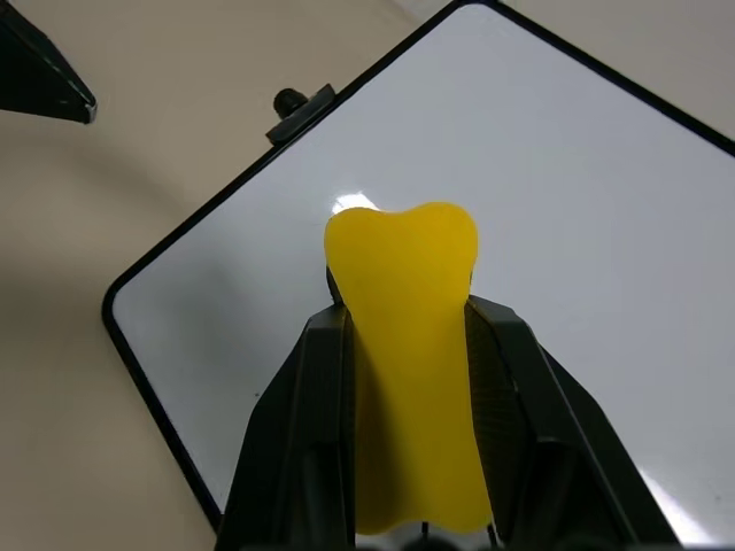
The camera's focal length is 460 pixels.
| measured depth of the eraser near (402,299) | 0.097 m |
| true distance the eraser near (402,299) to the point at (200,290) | 0.098 m |
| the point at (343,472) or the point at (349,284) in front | The point at (343,472) |
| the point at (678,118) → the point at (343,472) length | 0.165 m |
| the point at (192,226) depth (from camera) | 0.177 m |
